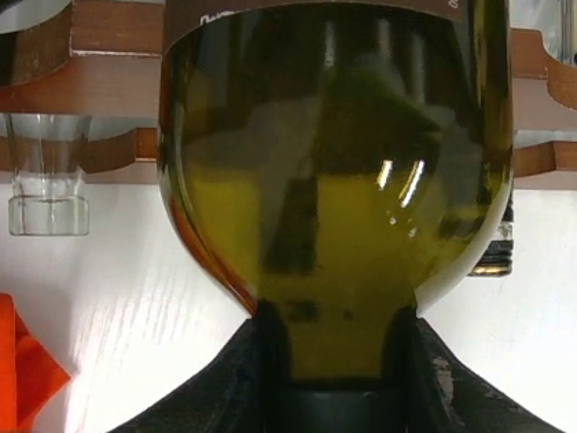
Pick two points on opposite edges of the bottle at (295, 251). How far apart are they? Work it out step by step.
Physical span: about 5.8 cm
Edge pixels: (193, 251), (482, 251)
Span in pixels = 482 - 193 = 289 px
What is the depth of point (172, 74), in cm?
11.2
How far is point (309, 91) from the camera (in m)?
0.100
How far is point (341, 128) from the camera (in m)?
0.101
